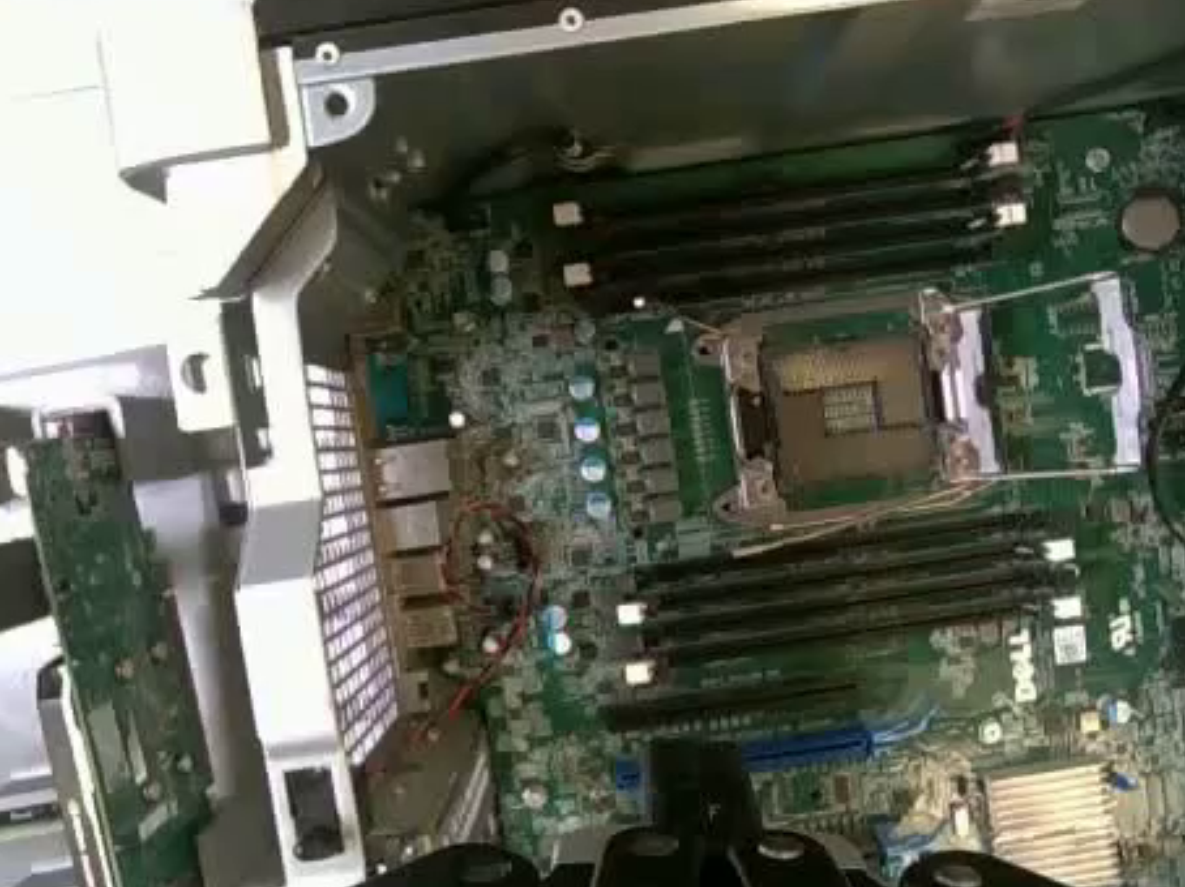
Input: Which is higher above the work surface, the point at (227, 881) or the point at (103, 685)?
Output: point at (103, 685)
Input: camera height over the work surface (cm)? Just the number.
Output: 37.5
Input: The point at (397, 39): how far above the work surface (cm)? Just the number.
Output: 16.3
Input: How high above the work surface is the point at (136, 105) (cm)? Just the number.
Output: 16.4
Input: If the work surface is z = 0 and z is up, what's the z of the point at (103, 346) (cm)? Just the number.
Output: 0.0
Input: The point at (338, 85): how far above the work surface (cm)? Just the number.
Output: 16.2
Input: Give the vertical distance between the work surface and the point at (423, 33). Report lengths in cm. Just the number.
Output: 16.3
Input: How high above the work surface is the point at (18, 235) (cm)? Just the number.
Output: 0.0
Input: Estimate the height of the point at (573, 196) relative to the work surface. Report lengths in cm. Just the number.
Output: 2.0
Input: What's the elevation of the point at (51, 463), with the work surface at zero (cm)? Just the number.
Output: 6.7
